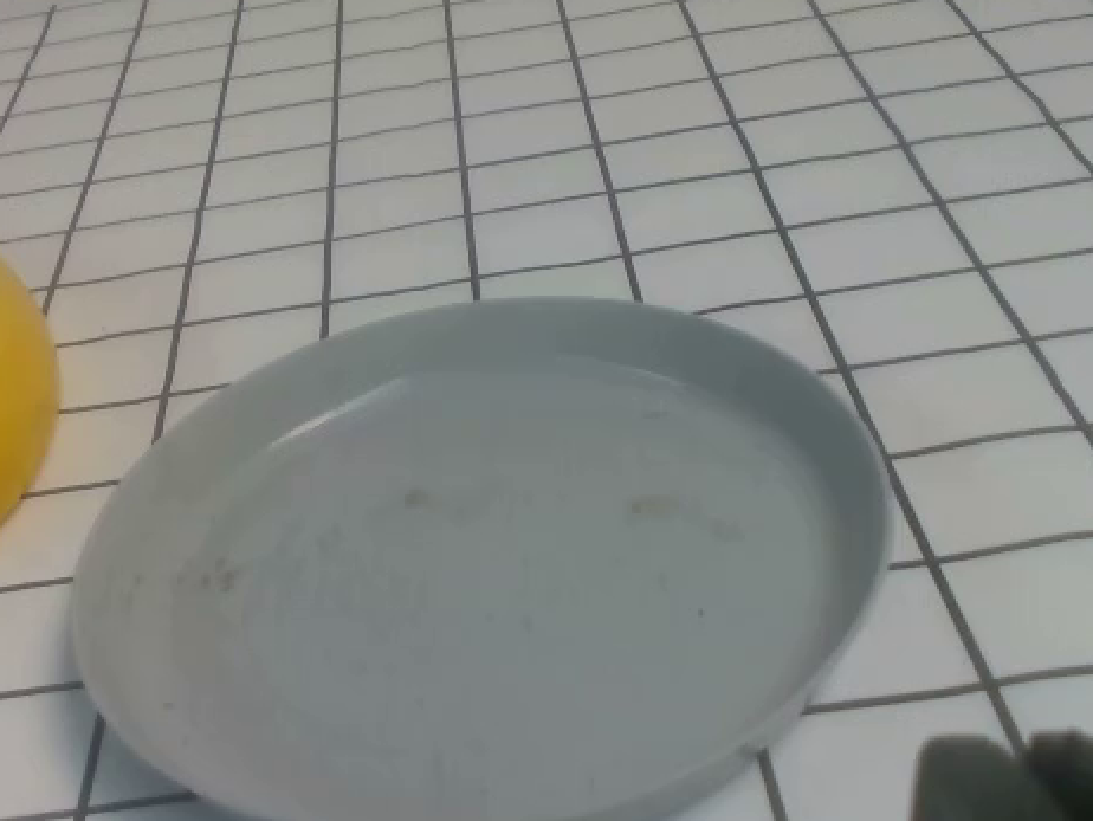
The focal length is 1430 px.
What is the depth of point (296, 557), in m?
0.372
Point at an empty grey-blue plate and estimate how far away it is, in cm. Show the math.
Location: (481, 564)
Edges: (76, 579), (878, 579)
Span in pixels = 878 − 76 = 802 px
Physical span ≈ 19.0 cm
Depth = focal length × physical span ÷ span in pixels = 1430 × 19.0 ÷ 802 = 33.9 cm
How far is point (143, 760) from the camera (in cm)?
30.2
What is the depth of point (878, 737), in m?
0.298
